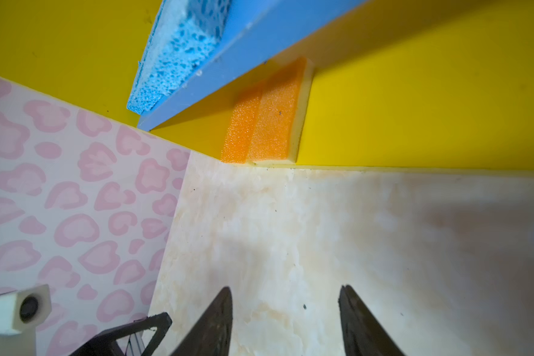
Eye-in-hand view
The blue sponge at pixel (188,24) sideways from the fingers: how far?
Looks like 1.3 inches to the left.
Which way, up or down in its own camera frame, should the end effector shift to point directly at the blue board at pixel (267,25)?
Looks like up.
Compute the distance from the fingertips to the orange sponge at pixel (265,129).
It measures 7.5 inches.
How much more must the gripper move forward for its fingers to be level with the blue board at pixel (267,25)?
Roughly 0.4 inches.
Ignoring left-right and up-down, how far ahead of the fingers along the gripper's pointing direction is the blue sponge at pixel (188,24)?
About 1.1 inches.
